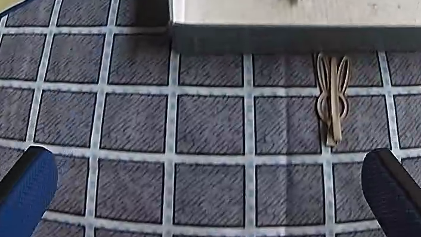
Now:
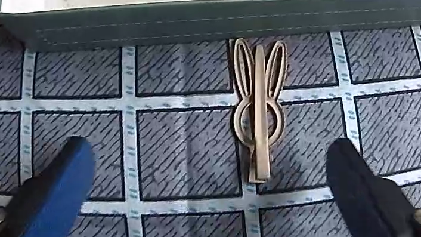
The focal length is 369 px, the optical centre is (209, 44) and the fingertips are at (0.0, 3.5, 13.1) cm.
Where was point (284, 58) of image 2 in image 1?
[349, 67]
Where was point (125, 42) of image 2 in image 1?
[246, 50]
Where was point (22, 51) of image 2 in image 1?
[169, 52]
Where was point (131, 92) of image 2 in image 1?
[250, 84]
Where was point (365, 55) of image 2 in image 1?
[400, 68]
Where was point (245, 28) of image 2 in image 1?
[324, 46]
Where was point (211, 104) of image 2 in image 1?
[303, 94]
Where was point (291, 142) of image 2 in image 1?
[353, 121]
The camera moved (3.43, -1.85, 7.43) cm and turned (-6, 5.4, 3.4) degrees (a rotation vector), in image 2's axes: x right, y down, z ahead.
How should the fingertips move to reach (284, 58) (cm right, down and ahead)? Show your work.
Match in image 1: (349, 67)
Lens distortion: small
Without the rotation = (349, 67) rotated by (6, -5.4, -3.4) degrees = (310, 21)
Disparity in y = 21 - 58 = -37 px
Pixels from centre = 21 - 44 = -23 px
Depth = (focal length × move down - pixels from centre × move ahead) / disparity = (369 × (-1.85) - (-23) × 7.43) / (-37) = (-682.65 - (-170.89)) / (-37) = -511.76 / (-37) = 13.8 cm
Right of the camera = (x - centre x) × depth / focal length = (284 - 209) × 13.8 / 369 = 2.8 cm
Down from the camera = (y - centre y) × depth / focal length = (58 - 44) × 13.8 / 369 = 0.5 cm
From the fingertips = (right, down, depth) - fingertips = (2.8, 0.5, 13.8) - (0.0, 3.5, 13.1) = (2.8, -3.0, 0.7) cm
Would the fingertips close on that exact spot? no
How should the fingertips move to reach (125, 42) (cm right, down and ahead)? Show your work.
Match in image 1: (246, 50)
Lens distortion: small
Without the rotation = (246, 50) rotated by (6, -5.4, -3.4) degrees = (210, 10)
Disparity in x = 210 - 125 = 85 px
Pixels from centre = 210 - 209 = 1 px
Depth = (focal length × move right - pixels from centre × move ahead) / disparity = (369 × 3.43 - 1 × 7.43) / 85 = (1265.67 - 7.43) / 85 = 1258.24 / 85 = 14.8 cm
Right of the camera = (x - centre x) × depth / focal length = (125 - 209) × 14.8 / 369 = -3.4 cm
Down from the camera = (y - centre y) × depth / focal length = (42 - 44) × 14.8 / 369 = -0.1 cm
From the fingertips = (right, down, depth) - fingertips = (-3.4, -0.1, 14.8) - (0.0, 3.5, 13.1) = (-3.4, -3.6, 1.7) cm
Would the fingertips close on that exact spot? no
